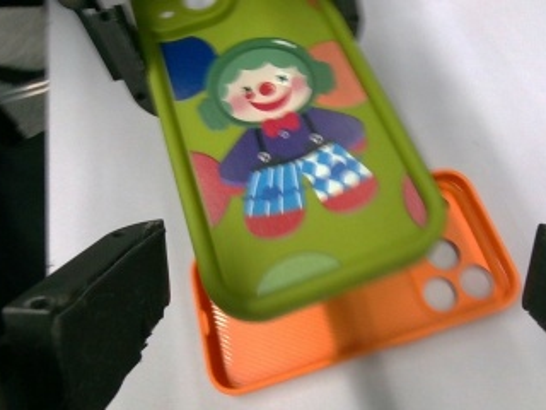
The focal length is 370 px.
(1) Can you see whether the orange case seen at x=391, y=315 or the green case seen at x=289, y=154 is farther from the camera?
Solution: The orange case
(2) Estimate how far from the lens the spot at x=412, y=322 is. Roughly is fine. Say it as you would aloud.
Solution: Seventeen centimetres
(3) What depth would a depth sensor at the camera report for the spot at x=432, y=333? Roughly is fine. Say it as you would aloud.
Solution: Seventeen centimetres
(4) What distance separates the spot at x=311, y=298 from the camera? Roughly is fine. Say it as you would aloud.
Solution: Ten centimetres
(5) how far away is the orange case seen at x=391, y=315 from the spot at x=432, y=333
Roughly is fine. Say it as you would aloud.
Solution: Two centimetres
